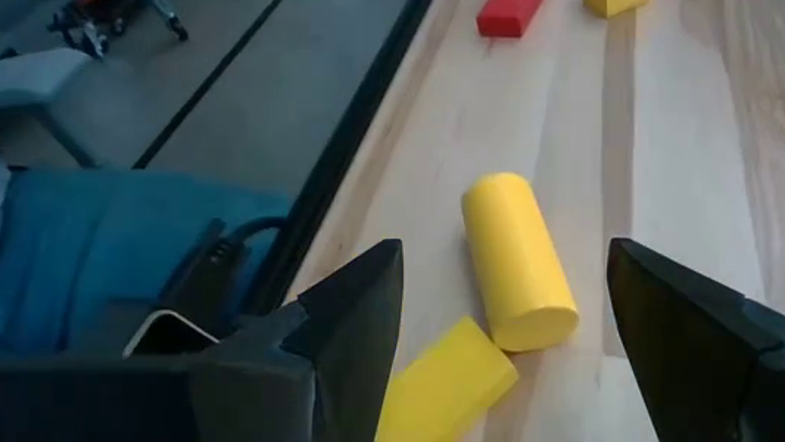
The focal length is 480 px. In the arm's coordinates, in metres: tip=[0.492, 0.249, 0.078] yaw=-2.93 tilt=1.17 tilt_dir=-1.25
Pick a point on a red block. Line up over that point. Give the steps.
Red block: pixel (513, 5)
Where the gripper would land: (545, 387)
Offset right in the picture ≈ 0.014 m, ignoring height (the point only appears left of the landing spot because of the viewpoint)
Offset up in the picture ≈ 0.220 m
Picture right, in the arm's axes = (cos(yaw), sin(yaw)) = (cos(-2.93), sin(-2.93)) = (-0.978, -0.210)
Picture up, in the arm's axes = (-sin(yaw), cos(yaw)) = (0.210, -0.978)
Move = offset right · picture right + offset up · picture up = 0.014 · (-0.978, -0.210) + 0.220 · (0.210, -0.978) = (0.033, -0.218) m
Goal = tip + move = (0.492, 0.249) + (0.033, -0.218) = (0.525, 0.031) m
Distance to move = √(0.033² + (-0.218)²) = 0.220 m
Lined up to begin with (within 0.02 m)? 0.220 ≥ 0.02, so no
